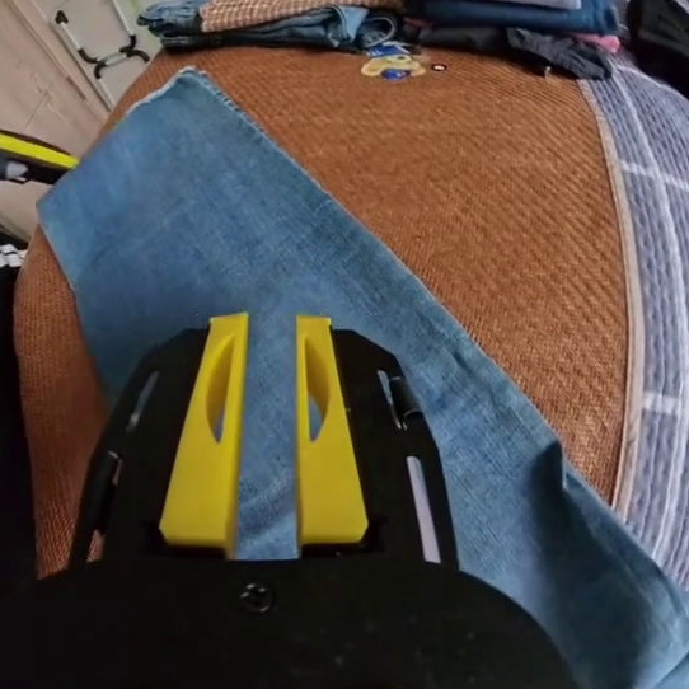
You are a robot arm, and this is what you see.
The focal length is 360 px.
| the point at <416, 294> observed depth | 0.230 m |
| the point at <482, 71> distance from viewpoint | 0.302 m |
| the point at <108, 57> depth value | 0.949 m |
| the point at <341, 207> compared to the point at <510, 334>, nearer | the point at <510, 334> |
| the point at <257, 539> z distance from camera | 0.193 m |
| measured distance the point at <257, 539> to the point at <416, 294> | 0.181 m |
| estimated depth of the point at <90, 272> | 0.285 m |
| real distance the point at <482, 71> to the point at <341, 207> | 0.240 m |
